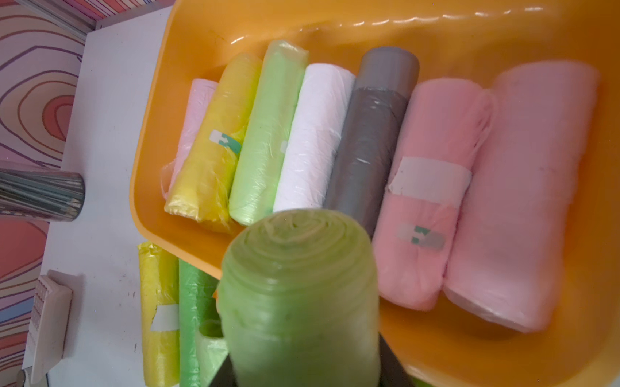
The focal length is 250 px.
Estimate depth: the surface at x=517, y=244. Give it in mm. About 130 millimetres.
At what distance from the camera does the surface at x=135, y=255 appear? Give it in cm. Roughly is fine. Its depth is about 35 centimetres.
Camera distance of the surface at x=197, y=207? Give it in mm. I'd say 213 millimetres.
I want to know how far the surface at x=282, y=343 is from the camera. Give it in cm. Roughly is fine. The depth is 6 centimetres.
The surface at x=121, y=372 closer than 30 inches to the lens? Yes
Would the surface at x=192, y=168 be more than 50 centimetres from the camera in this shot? No
